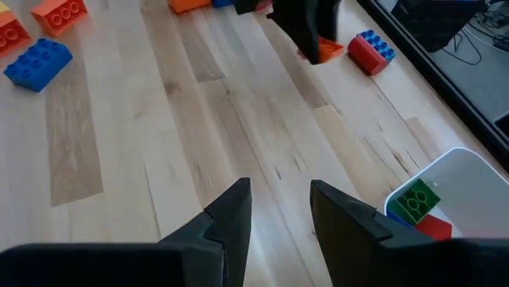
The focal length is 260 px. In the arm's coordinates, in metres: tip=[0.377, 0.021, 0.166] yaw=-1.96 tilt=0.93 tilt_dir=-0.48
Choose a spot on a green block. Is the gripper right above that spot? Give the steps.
Green block: pixel (414, 203)
Going straight down, the gripper lands at: (247, 257)
Error right in the image ~ 0.179 m
Error up in the image ~ 0.054 m
Image right, in the arm's axes = (cos(yaw), sin(yaw)) = (cos(-1.96), sin(-1.96)) = (-0.379, -0.925)
Image up, in the arm's axes = (-sin(yaw), cos(yaw)) = (0.925, -0.379)
Move = error right * image right + error up * image up = 0.179 * (-0.379, -0.925) + 0.054 * (0.925, -0.379) = (-0.018, -0.186) m
New position = tip + move = (0.377, 0.021) + (-0.018, -0.186) = (0.359, -0.165) m
Length of the move = sqrt((-0.018)**2 + (-0.186)**2) = 0.187 m
Lined up (within 0.02 m)? 0.187 >= 0.02, so no
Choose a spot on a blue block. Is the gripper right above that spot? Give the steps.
Blue block: pixel (36, 67)
Going straight down, the gripper lands at: (247, 257)
Error right in the image ~ -0.254 m
Error up in the image ~ 0.192 m
Image right, in the arm's axes = (cos(yaw), sin(yaw)) = (cos(-1.96), sin(-1.96)) = (-0.379, -0.925)
Image up, in the arm's axes = (-sin(yaw), cos(yaw)) = (0.925, -0.379)
Move = error right * image right + error up * image up = -0.254 * (-0.379, -0.925) + 0.192 * (0.925, -0.379) = (0.274, 0.162) m
New position = tip + move = (0.377, 0.021) + (0.274, 0.162) = (0.651, 0.183) m
Length of the move = sqrt(0.274**2 + 0.162**2) = 0.318 m
Lined up (within 0.02 m)? 0.318 >= 0.02, so no
